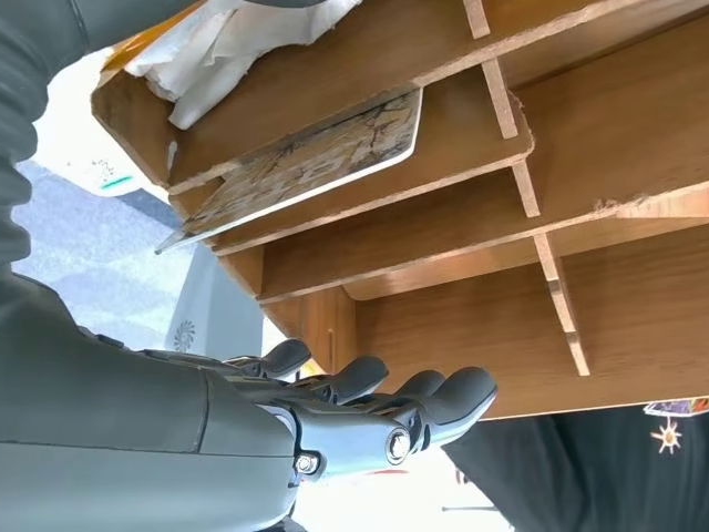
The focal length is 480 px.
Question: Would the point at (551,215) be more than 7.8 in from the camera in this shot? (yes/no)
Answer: No.

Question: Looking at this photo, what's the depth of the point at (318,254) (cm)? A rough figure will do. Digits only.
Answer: 19

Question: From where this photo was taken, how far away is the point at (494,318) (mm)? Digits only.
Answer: 227

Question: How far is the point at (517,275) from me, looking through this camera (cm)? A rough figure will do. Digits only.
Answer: 23

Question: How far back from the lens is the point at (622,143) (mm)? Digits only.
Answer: 144

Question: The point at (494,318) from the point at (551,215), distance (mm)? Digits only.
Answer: 92

